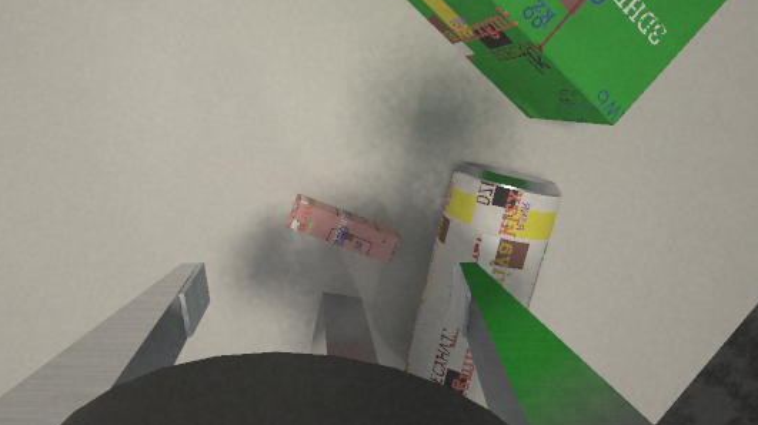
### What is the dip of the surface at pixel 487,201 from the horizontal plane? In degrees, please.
39

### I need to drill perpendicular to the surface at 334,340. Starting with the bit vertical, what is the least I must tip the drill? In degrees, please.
90

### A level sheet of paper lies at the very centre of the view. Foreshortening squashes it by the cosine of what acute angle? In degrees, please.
18

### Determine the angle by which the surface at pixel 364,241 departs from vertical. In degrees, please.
90

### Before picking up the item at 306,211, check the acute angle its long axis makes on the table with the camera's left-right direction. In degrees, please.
23

